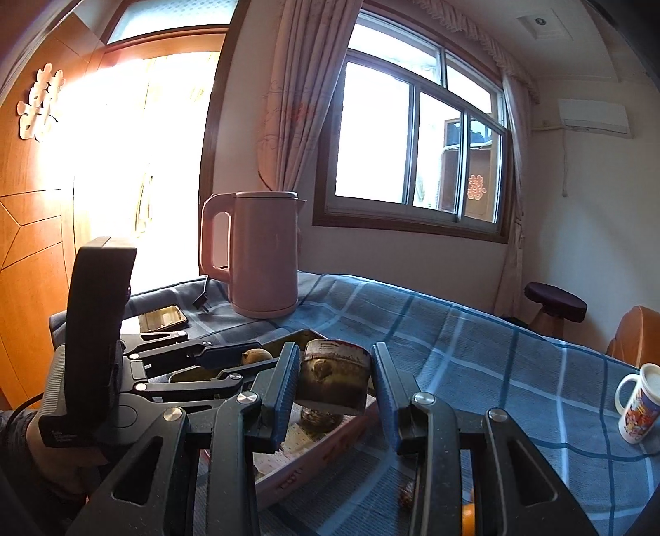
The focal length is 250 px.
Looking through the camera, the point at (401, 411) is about 7.1 cm away.
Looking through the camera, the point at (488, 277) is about 194.0 cm away.
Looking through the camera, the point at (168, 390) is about 10.9 cm away.
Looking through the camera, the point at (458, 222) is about 168.1 cm away.
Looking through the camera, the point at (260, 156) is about 97.6 cm away.
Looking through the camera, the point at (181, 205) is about 119.2 cm away.
